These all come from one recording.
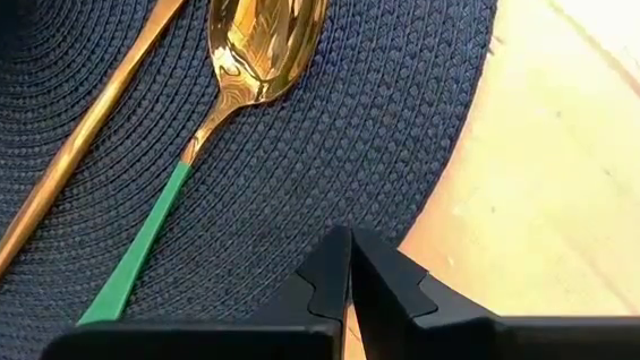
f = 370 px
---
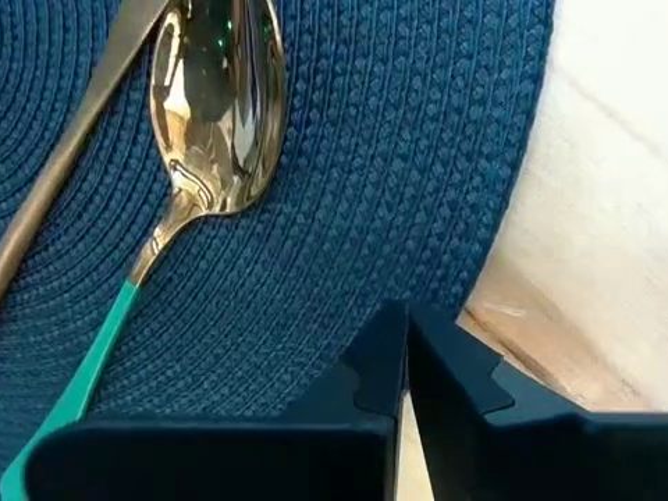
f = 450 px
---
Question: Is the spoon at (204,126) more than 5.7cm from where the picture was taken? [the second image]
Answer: yes

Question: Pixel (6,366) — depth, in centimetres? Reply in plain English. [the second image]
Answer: About 17.0cm from the camera.

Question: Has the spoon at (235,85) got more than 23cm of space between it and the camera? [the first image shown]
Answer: no

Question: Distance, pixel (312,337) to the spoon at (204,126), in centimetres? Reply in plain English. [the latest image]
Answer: 6.5cm

